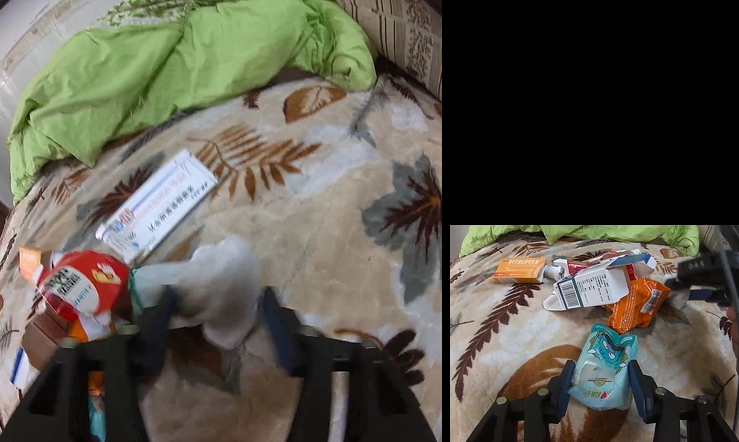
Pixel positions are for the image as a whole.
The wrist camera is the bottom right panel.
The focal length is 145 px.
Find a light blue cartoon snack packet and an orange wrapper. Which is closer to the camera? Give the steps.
Light blue cartoon snack packet: pixel (605, 357), depth ≈ 11.6 cm
Orange wrapper: pixel (638, 308), depth ≈ 15.7 cm
Depths: 11.6 < 15.7
Answer: light blue cartoon snack packet
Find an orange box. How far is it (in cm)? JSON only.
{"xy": [520, 270], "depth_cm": 20.0}
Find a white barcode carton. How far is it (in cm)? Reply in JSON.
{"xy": [593, 287], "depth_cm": 13.5}
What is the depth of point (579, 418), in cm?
9.9
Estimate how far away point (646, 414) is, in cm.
6.4
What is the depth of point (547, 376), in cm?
12.3
